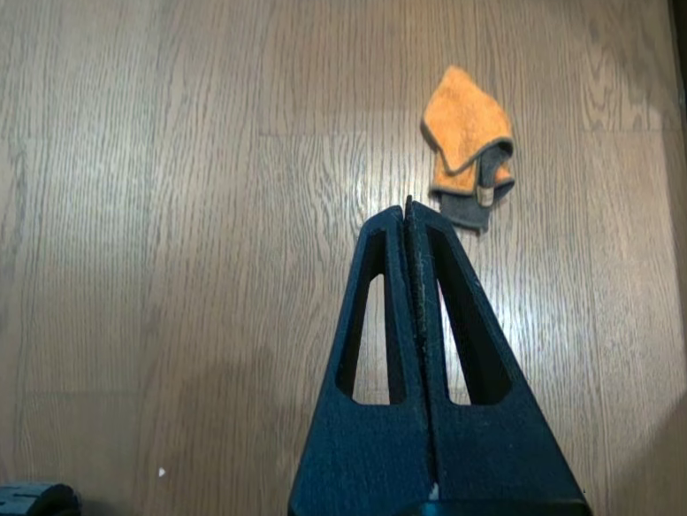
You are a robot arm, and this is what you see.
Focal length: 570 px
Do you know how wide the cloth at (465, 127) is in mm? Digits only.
85
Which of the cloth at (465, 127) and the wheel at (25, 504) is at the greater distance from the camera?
cloth
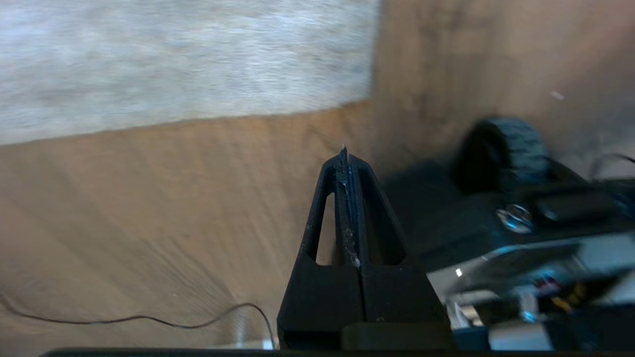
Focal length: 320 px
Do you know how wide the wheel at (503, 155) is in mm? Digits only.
142
